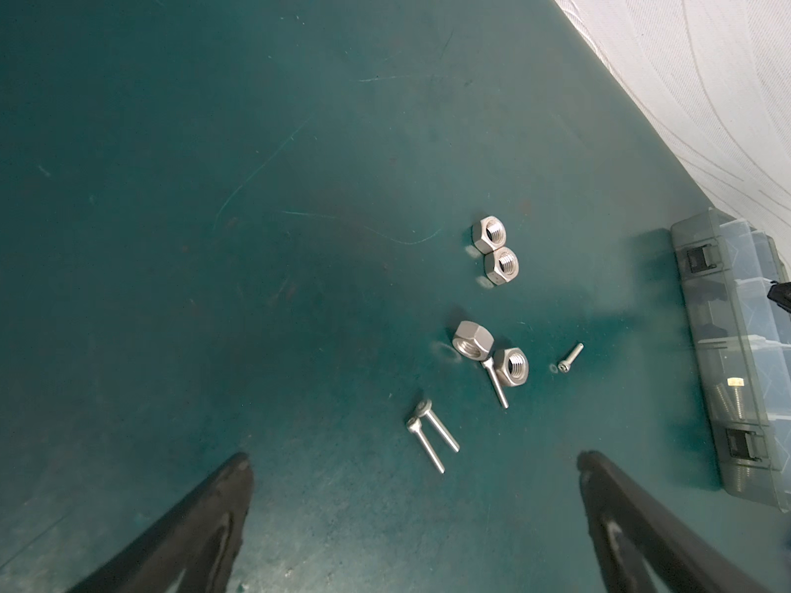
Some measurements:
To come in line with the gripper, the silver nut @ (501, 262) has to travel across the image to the left.
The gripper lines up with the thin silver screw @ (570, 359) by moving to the right.
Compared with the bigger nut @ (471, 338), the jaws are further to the left in the image.
